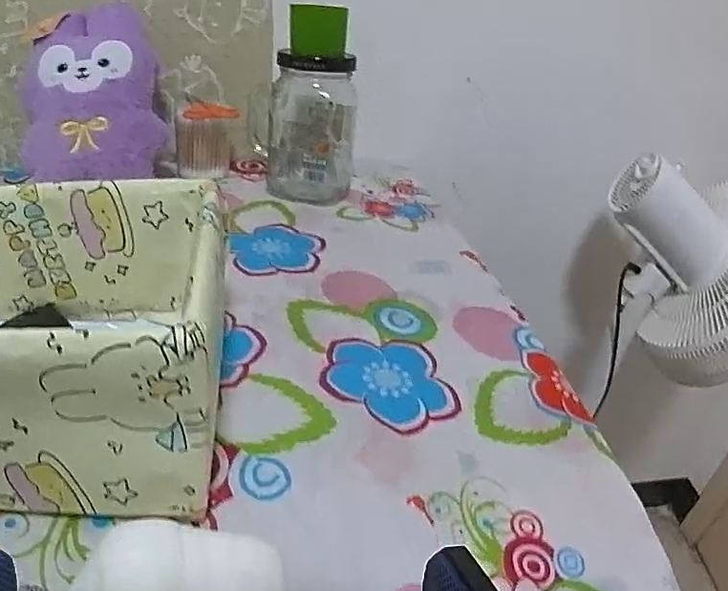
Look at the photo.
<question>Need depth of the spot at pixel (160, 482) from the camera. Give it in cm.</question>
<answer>It's 20.6 centimeters away.</answer>
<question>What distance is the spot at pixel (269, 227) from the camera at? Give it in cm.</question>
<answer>49.2 centimeters or so.</answer>
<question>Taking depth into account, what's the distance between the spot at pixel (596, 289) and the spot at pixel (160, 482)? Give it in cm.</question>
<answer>I'd say 79.3 centimeters.</answer>
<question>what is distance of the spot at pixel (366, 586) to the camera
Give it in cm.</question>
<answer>I'd estimate 21.5 centimeters.</answer>
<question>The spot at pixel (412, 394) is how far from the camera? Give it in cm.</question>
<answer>32.8 centimeters, roughly.</answer>
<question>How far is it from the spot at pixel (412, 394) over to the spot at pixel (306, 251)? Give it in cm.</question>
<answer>~17.5 centimeters</answer>
